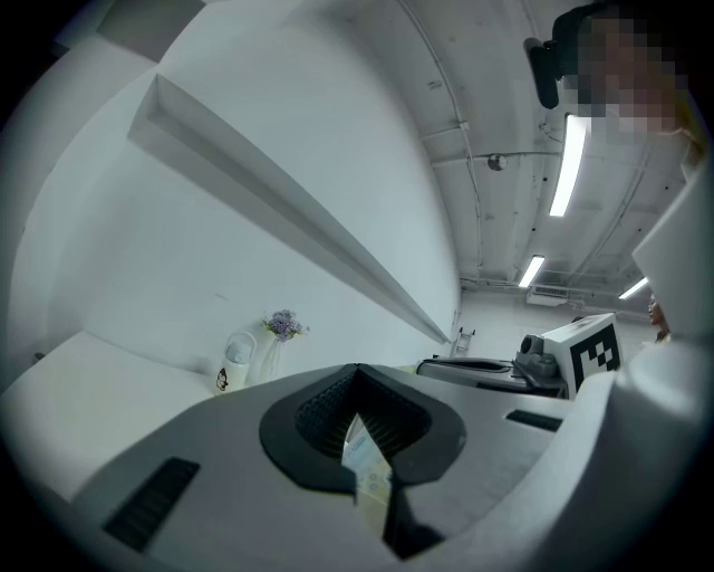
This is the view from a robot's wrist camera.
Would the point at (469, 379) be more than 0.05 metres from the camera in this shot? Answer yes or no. Yes.
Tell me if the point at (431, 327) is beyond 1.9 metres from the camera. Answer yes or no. Yes.
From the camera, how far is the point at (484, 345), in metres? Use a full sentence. The point at (484, 345) appears at a camera distance of 3.59 metres.
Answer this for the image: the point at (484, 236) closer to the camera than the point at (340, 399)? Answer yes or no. No.
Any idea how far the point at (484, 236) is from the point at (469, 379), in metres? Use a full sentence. The point at (484, 236) and the point at (469, 379) are 3.55 metres apart.
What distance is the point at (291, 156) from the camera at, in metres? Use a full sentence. Seen from the camera, the point at (291, 156) lies at a depth of 0.45 metres.
